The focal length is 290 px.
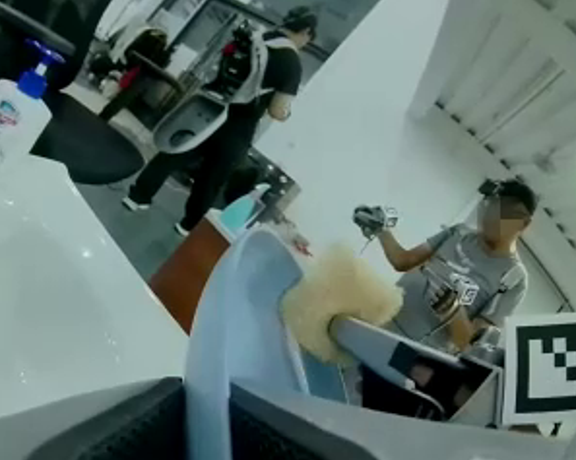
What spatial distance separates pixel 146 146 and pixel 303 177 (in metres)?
1.879

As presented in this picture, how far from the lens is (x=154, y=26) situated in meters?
3.677

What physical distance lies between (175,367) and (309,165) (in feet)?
10.689

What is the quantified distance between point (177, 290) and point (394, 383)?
91.0cm

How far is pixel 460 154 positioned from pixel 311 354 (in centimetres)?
368.3

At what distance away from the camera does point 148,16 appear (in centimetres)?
383.0

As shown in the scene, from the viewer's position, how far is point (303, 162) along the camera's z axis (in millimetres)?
3407

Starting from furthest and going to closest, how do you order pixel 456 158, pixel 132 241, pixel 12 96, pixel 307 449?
pixel 456 158
pixel 132 241
pixel 12 96
pixel 307 449

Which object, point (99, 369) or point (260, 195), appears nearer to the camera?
point (99, 369)

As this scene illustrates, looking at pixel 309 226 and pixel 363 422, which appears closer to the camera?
pixel 363 422

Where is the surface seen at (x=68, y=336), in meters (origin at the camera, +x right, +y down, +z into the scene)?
(-0.214, 0.112, 0.229)

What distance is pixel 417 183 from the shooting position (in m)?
3.311

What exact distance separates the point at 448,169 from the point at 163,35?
425.8 cm

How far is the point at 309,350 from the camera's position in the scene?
24.9 cm

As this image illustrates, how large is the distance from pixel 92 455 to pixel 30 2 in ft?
3.281

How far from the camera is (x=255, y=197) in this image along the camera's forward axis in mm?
973

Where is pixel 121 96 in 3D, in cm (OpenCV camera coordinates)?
(-56.2, -49.0, 86.7)

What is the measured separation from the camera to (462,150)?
324.0 cm

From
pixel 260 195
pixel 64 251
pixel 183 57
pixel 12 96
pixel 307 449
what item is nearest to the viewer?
pixel 307 449

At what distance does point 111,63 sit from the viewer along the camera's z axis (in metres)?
3.532

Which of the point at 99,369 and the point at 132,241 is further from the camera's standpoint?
the point at 132,241

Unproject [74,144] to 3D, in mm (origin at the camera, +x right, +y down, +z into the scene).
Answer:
(-511, -221, 577)

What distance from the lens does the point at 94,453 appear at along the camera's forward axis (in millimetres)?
49
